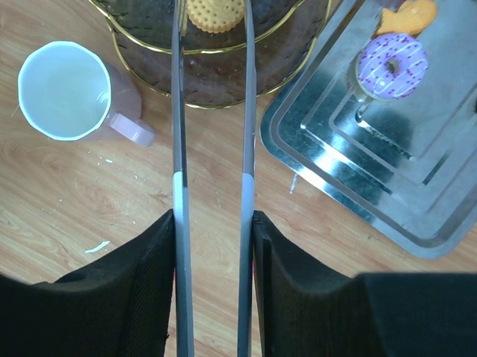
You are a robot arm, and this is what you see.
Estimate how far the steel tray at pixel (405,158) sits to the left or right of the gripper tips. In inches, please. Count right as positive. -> +8.0
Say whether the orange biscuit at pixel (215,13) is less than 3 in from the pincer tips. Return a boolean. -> False
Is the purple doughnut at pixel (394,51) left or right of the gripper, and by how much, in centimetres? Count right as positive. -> +17.2
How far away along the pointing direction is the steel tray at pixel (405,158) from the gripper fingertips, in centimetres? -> 16.7
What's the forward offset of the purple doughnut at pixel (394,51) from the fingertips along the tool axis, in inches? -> 8.9
